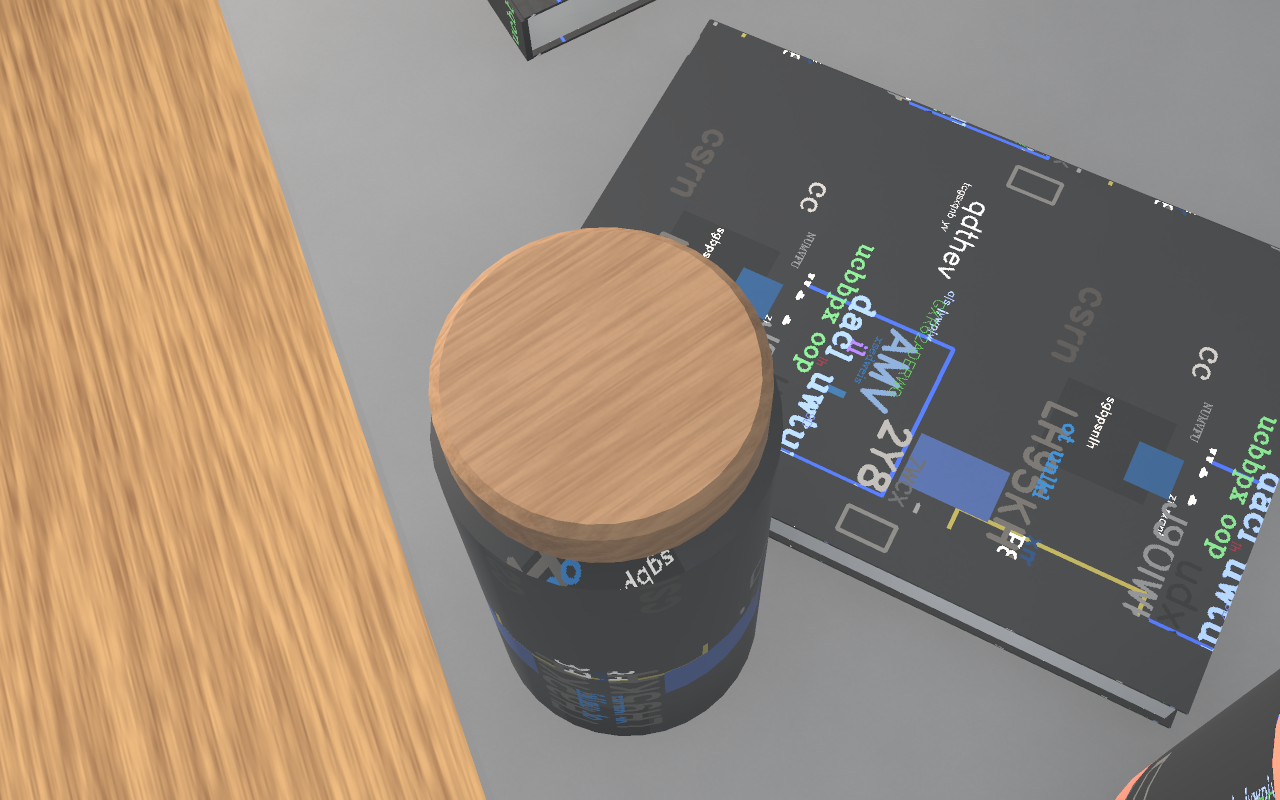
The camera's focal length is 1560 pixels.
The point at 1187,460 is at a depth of thirty-eight centimetres.
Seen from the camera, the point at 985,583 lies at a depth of thirty-seven centimetres.
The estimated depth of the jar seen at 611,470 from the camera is twenty-five centimetres.
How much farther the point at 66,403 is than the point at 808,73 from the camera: one hundred three centimetres.
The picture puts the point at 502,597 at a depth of twenty-nine centimetres.
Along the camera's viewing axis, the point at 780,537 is thirty-nine centimetres out.
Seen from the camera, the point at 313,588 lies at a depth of one hundred thirty-eight centimetres.
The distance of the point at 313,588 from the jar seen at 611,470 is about one hundred eighteen centimetres.
